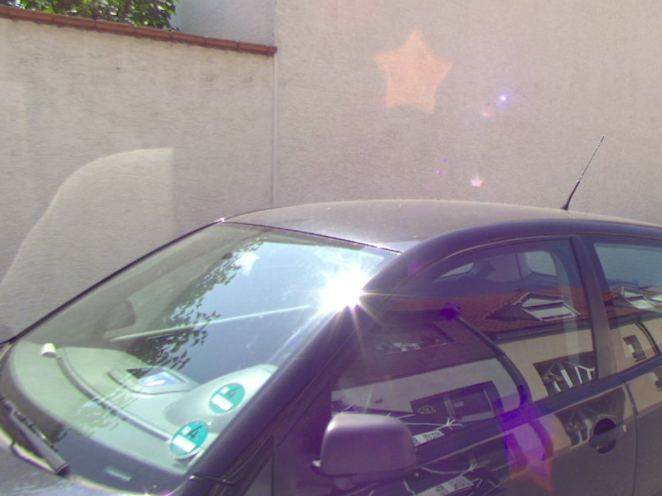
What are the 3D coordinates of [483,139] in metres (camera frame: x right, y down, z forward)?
(1.22, -0.83, 5.59)

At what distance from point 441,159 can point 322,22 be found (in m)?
1.34

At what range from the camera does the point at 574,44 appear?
6.11m

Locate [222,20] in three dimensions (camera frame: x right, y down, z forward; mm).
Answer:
(-760, -1556, 5114)

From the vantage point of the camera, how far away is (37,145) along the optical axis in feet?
12.4

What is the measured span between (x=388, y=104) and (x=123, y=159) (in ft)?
6.24

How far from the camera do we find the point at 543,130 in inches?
236

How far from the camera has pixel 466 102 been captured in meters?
5.45

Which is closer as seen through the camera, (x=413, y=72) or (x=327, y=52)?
(x=327, y=52)

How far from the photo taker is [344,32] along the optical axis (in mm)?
4834

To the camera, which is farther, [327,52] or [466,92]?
[466,92]

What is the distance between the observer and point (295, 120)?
15.2 ft

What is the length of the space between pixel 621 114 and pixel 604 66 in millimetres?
516

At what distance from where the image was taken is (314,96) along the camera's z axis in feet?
15.4

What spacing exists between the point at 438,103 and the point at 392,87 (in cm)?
45

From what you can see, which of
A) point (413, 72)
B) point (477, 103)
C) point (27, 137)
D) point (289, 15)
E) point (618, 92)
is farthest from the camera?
point (618, 92)

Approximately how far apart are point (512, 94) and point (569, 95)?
750 millimetres

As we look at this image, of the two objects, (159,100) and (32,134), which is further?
(159,100)

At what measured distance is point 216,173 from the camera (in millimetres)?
4342

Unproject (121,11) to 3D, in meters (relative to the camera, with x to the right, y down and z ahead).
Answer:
(-1.29, -1.42, 4.54)

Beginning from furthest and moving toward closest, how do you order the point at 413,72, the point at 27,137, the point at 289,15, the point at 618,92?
the point at 618,92, the point at 413,72, the point at 289,15, the point at 27,137

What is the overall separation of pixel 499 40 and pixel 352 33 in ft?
4.70

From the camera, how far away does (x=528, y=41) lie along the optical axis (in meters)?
5.76
